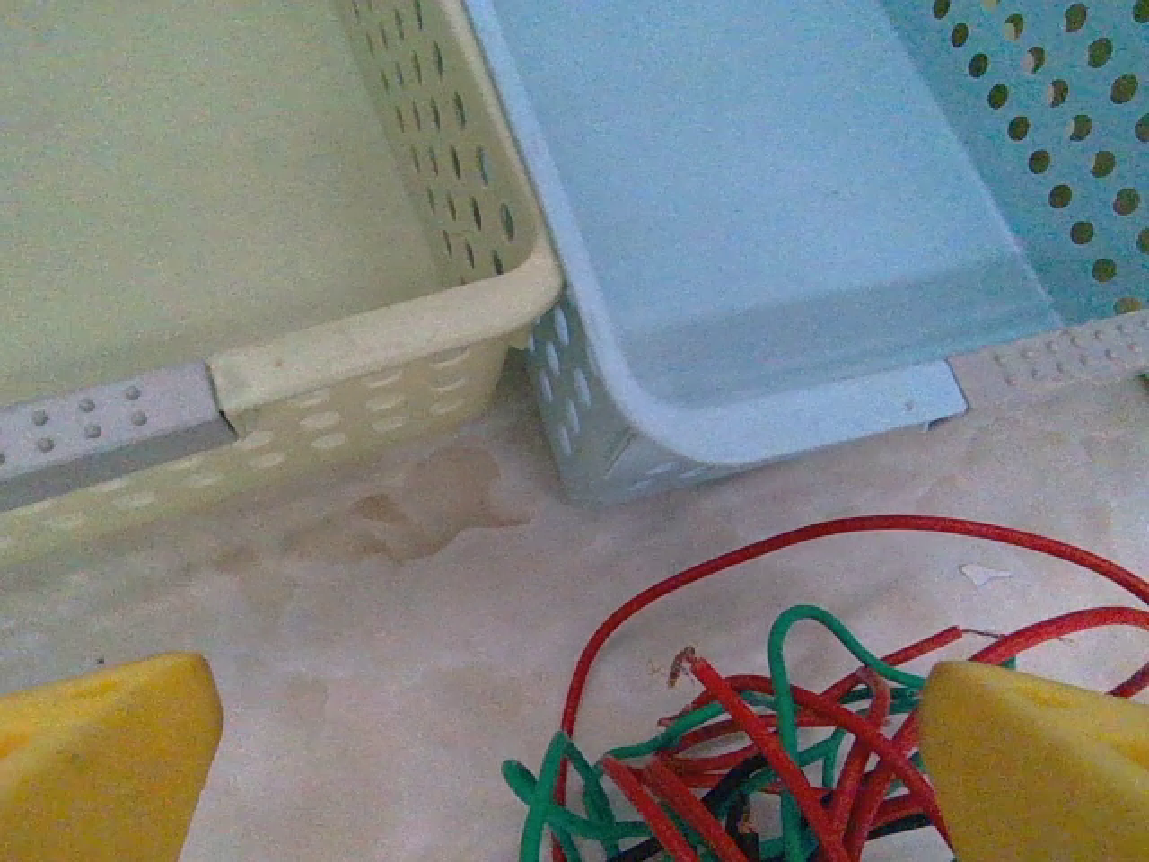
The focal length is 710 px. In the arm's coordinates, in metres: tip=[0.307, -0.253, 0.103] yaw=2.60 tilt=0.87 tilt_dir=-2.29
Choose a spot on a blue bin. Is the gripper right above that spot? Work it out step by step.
Blue bin: at (754, 214)
Spot straight below the gripper: (495, 712)
Gap right in the picture ≈ 0.081 m
Gap up in the picture ≈ 0.158 m
Picture right, in the arm's axes = (cos(yaw), sin(yaw)) = (cos(2.60), sin(2.60)) = (-0.857, 0.516)
Picture up, in the arm's axes = (-sin(yaw), cos(yaw)) = (-0.516, -0.857)
Move = gap right · picture right + gap up · picture up = 0.081 · (-0.857, 0.516) + 0.158 · (-0.516, -0.857) = (-0.151, -0.094) m
New position = tip + move = (0.307, -0.253) + (-0.151, -0.094) = (0.156, -0.347) m
Distance to move = √((-0.151)² + (-0.094)²) = 0.178 m
Lined up (within 0.02 m)? 0.178 ≥ 0.02, so no
